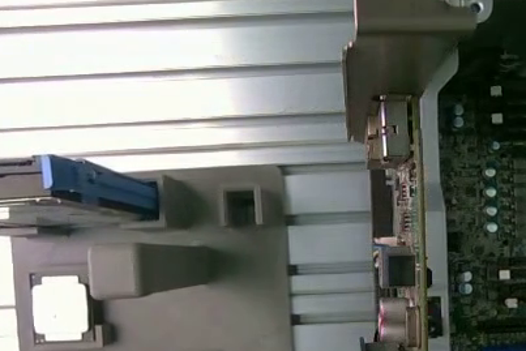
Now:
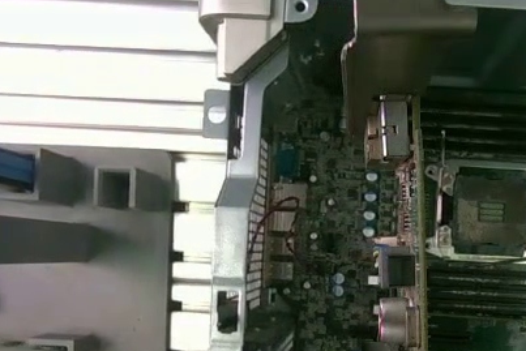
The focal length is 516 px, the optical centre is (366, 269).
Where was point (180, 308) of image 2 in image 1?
[300, 321]
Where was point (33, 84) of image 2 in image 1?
[135, 112]
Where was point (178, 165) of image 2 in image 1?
[288, 178]
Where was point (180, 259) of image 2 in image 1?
[296, 272]
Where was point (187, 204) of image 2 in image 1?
[298, 216]
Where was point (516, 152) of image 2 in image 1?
out of view
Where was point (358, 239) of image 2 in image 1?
[479, 235]
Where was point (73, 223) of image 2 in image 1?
[195, 246]
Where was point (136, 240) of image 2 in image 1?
[254, 258]
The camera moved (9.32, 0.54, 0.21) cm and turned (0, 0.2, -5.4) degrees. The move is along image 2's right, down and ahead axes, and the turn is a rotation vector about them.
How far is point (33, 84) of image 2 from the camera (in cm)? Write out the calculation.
Match in image 1: (135, 112)
Lens distortion: too large to triangulate
Depth: about 40.7 cm
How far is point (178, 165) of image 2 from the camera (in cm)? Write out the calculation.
Match in image 1: (288, 178)
Lens distortion: small
Without the rotation = (288, 178) rotated by (0, -0.2, 5.4) degrees = (295, 171)
Parallax in x = 295 - 178 = 117 px
Pixels from centre = 295 - 366 = -71 px
Depth = (focal length * move right - pixels from centre * move ahead) / parallax = (516 * 9.32 - (-71) * 0.21) / 117 = (4809.12 - (-14.91)) / 117 = 4824.03 / 117 = 41.2 cm
